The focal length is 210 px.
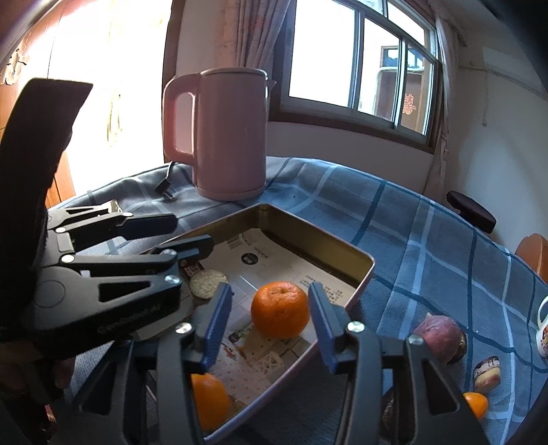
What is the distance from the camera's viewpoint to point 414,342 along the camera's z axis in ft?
0.203

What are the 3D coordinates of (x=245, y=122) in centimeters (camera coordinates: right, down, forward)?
(-3.6, -17.8, 29.9)

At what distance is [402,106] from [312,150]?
1035 mm

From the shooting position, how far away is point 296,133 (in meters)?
1.090

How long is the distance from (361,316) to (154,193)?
0.379 m

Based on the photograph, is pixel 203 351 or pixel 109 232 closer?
pixel 203 351

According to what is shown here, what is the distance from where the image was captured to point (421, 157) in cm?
156.5

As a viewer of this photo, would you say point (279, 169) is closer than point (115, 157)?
Yes

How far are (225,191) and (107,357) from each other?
317 mm

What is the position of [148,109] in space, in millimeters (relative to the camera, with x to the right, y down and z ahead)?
(-592, -619, 782)

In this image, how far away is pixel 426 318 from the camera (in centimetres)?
13.3

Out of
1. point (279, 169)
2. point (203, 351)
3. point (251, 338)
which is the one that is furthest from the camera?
point (279, 169)

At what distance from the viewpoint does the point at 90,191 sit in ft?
0.970

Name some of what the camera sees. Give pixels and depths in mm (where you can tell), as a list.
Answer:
- round biscuit [207,283]: 156 mm
- pink kettle [229,137]: 305 mm
- purple fruit [444,339]
- metal tin [368,260]: 175 mm
- orange [280,309]: 138 mm

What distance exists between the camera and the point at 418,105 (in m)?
1.382

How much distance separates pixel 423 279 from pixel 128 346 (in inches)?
11.58

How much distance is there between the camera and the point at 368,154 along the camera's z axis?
4.406ft

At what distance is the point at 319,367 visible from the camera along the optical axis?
0.134m
